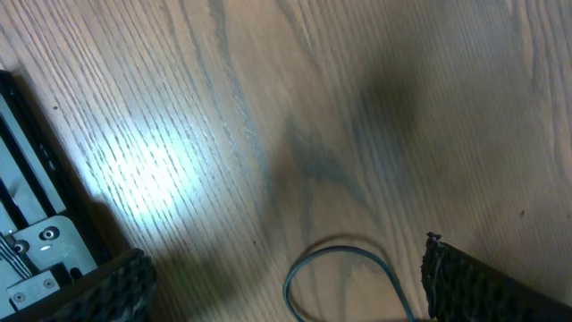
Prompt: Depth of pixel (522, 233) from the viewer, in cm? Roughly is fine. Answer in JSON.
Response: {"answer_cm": 27}

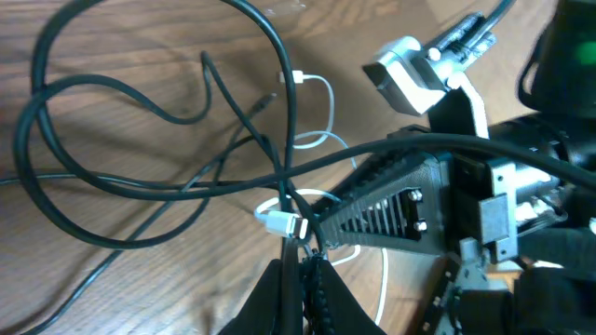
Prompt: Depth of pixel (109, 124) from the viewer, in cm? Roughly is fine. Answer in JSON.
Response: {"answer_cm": 23}

